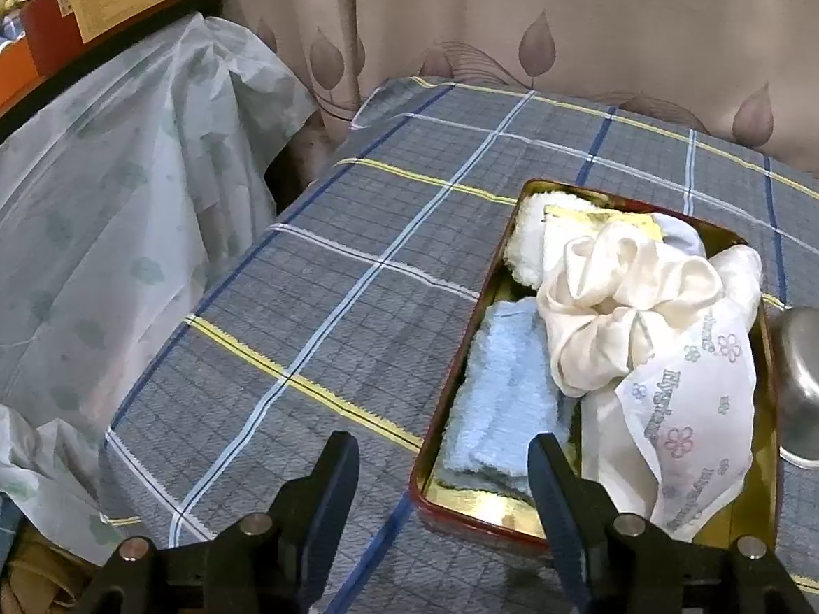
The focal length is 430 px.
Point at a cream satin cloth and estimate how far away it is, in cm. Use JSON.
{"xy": [622, 296], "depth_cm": 17.5}
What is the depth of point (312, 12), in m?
0.408
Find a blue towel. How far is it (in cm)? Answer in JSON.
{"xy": [509, 400], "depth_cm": 20.0}
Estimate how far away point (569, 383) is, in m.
0.191
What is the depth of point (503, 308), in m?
0.237
